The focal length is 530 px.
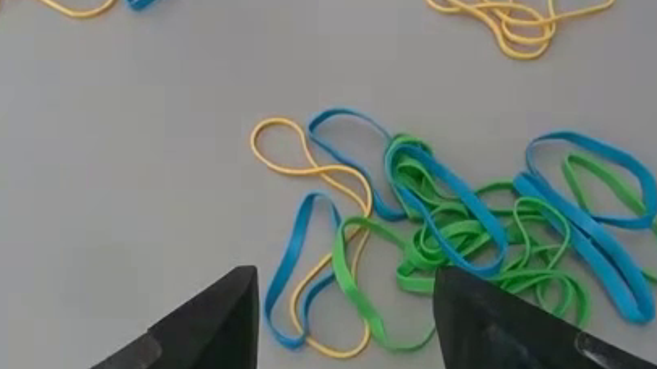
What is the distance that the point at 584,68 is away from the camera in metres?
0.312

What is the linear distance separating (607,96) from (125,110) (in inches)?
10.65

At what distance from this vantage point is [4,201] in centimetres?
25.9

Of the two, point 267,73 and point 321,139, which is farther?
point 267,73

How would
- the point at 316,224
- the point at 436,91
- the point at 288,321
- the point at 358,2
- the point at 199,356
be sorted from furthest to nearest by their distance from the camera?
the point at 358,2 > the point at 436,91 > the point at 316,224 > the point at 288,321 > the point at 199,356

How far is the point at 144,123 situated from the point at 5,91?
91mm

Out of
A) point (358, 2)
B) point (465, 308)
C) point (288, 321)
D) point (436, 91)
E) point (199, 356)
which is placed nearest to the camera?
point (199, 356)

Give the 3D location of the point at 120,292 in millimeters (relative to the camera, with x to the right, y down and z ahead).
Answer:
(-96, 50, 235)

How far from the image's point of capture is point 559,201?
0.255 m

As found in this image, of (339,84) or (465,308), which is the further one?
(339,84)

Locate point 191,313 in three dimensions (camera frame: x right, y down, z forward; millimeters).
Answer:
(-21, 20, 80)

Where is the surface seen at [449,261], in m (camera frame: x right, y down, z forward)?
(0.054, 0.035, 0.238)

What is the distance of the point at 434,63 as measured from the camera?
12.29 inches

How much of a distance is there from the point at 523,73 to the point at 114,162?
235 millimetres

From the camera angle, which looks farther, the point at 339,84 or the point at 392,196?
the point at 339,84

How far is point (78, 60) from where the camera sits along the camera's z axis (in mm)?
310

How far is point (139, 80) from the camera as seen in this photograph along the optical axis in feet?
0.993

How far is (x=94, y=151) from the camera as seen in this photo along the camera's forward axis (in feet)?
0.906

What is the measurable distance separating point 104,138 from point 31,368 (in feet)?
0.404

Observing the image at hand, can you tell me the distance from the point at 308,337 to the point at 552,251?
118 mm

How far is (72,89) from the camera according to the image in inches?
11.74

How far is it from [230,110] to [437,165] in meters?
0.117

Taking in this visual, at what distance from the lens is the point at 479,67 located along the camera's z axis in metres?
0.311
